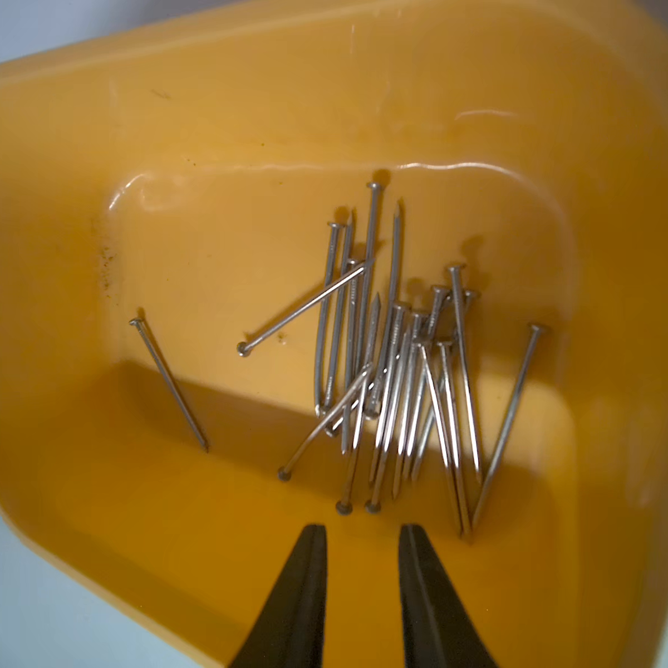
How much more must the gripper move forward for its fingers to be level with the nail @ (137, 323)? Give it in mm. 110 mm or so.
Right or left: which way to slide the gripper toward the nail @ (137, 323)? The answer is left.
